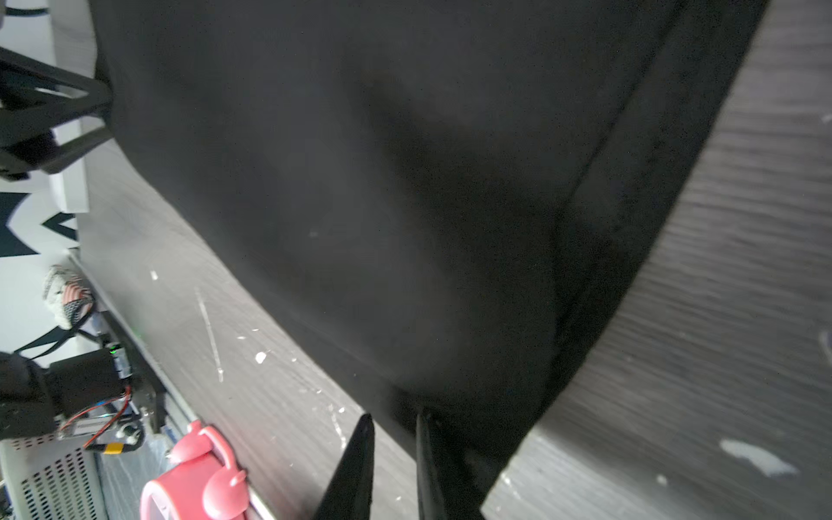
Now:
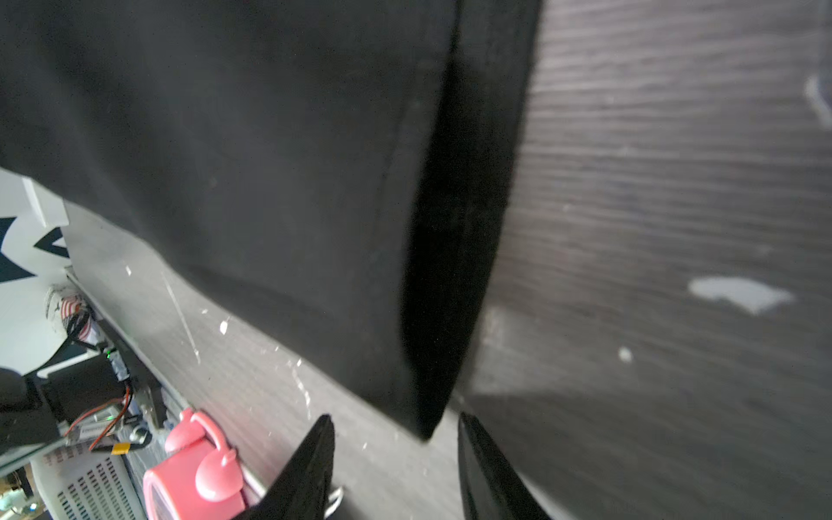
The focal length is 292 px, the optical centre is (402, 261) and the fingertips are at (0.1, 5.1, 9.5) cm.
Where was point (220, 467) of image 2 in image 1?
[228, 486]
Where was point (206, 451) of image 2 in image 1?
[213, 468]
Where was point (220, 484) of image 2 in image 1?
[226, 504]
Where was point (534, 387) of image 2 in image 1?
[579, 487]
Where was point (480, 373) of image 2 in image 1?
[529, 463]
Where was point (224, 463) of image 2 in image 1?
[233, 483]
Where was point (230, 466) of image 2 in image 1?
[238, 487]
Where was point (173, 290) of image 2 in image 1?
[207, 308]
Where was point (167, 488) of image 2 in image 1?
[172, 502]
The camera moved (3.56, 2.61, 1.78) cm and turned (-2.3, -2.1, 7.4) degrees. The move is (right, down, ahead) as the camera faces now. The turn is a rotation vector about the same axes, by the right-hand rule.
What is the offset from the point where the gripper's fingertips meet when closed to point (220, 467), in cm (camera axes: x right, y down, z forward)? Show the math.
In image 1: (228, 486)
Lens distortion: small
Corrected for the turn = (228, 486) rotated by (2.3, 2.1, -7.4) degrees = (275, 483)
Shift in x = 275 − 220 = 55 px
Pixels from centre = 275 − 402 = -127 px
Depth = (focal length × move right − pixels from centre × move ahead) ÷ shift = (292 × 3.56 − (-127) × 1.78) ÷ 55 = (1039.52 − (-226.06)) ÷ 55 = 1265.58 ÷ 55 = 23.0 cm
Right of the camera ≈ -14.3 cm
Down from the camera ≈ 15.1 cm
From the fingertips = (right, down, depth) − fingertips = (-14.3, 15.1, 23.0) − (0.1, 5.1, 9.5) = (-14.4, 10.0, 13.5) cm
If I closed now, would that point be between the fingertips? no
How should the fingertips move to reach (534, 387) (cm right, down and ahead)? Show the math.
In image 1: (579, 487)
Lens distortion: small
Corrected for the turn = (579, 487) rotated by (2.3, 2.1, -7.4) degrees = (616, 449)
Shift in x = 616 − 534 = 82 px
Pixels from centre = 616 − 402 = 214 px
Depth = (focal length × move right − pixels from centre × move ahead) ÷ shift = (292 × 3.56 − 214 × 1.78) ÷ 82 = (1039.52 − 380.92) ÷ 82 = 658.6 ÷ 82 = 8.0 cm
Right of the camera ≈ 3.7 cm
Down from the camera ≈ 3.2 cm
From the fingertips = (right, down, depth) − fingertips = (3.7, 3.2, 8.0) − (0.1, 5.1, 9.5) = (3.6, -1.9, -1.5) cm
If I closed now, would that point be between the fingertips? no
